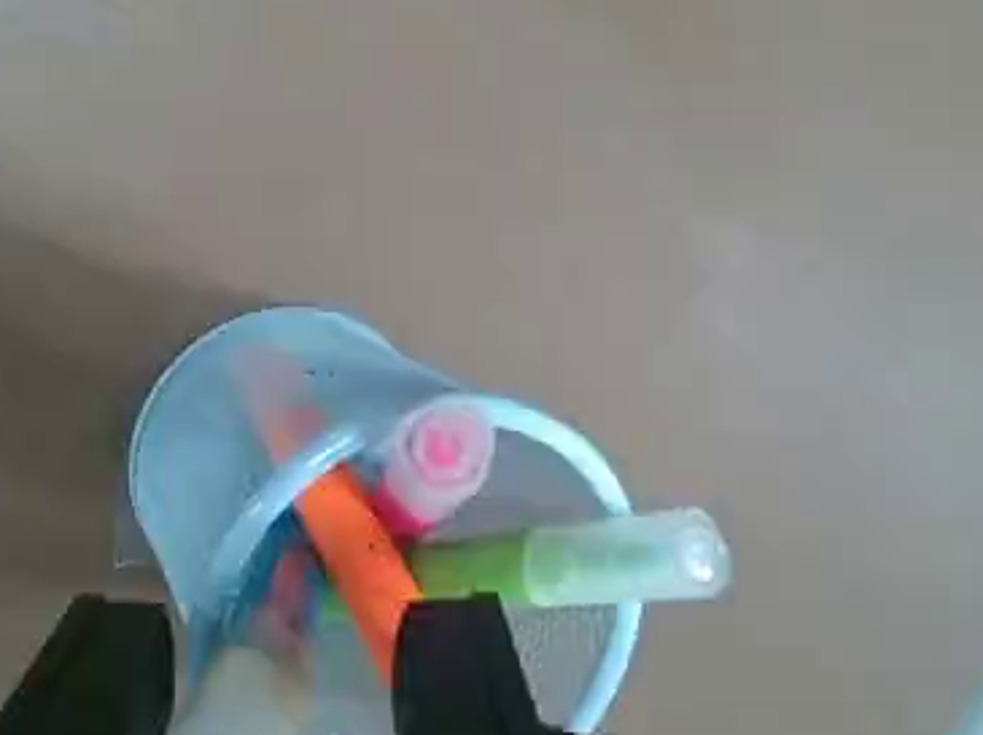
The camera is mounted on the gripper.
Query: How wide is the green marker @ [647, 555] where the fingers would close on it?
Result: I'd estimate 0.014 m.
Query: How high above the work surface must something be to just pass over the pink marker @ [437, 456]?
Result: It reaches 0.113 m.
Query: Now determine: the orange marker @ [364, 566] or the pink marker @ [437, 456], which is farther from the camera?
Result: I'd go with the orange marker.
